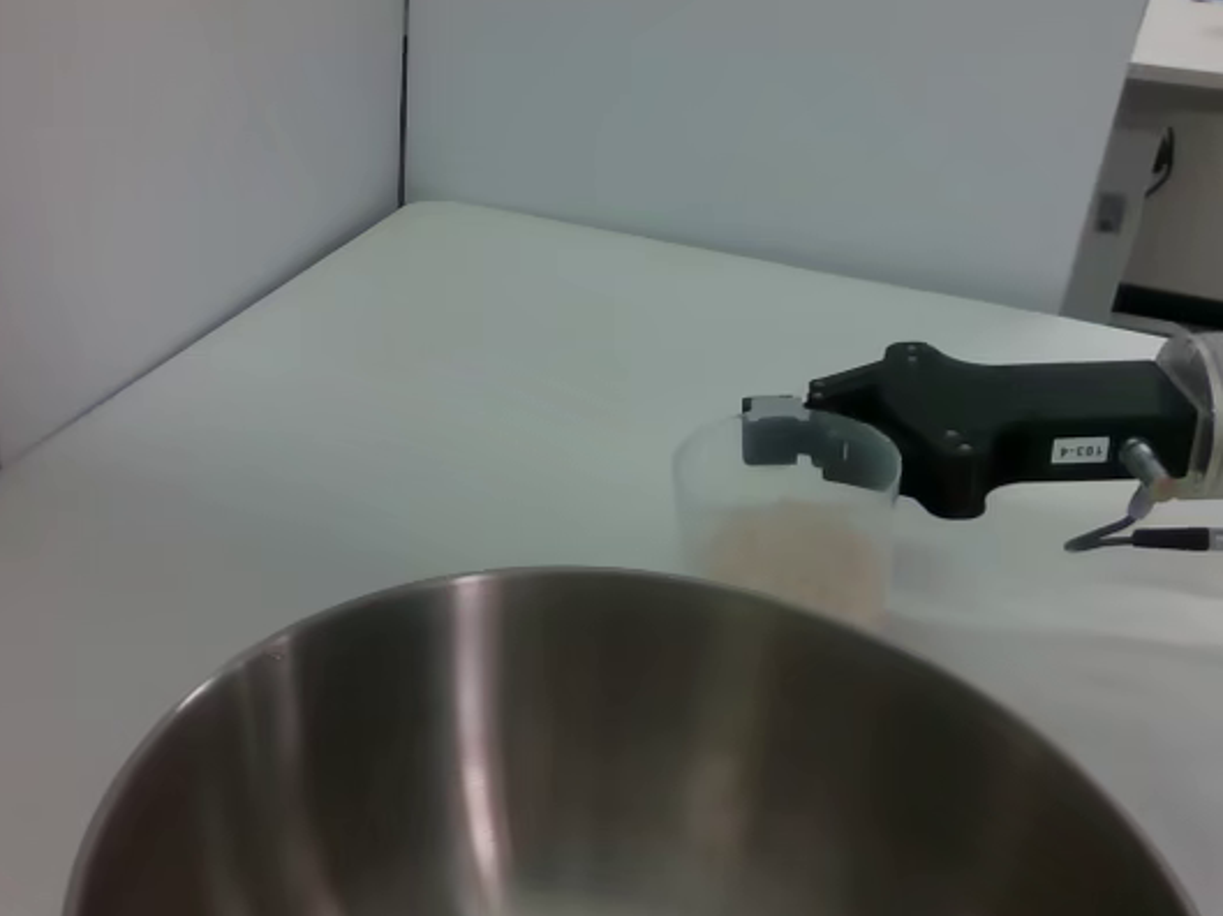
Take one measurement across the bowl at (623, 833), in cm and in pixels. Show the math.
Physical size ≈ 22.0 cm
Edges: (109, 792), (1101, 792)
Apparent size = 1101 - 109 = 992 px
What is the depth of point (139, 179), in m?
0.615
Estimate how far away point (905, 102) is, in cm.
75.3
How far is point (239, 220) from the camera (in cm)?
70.5
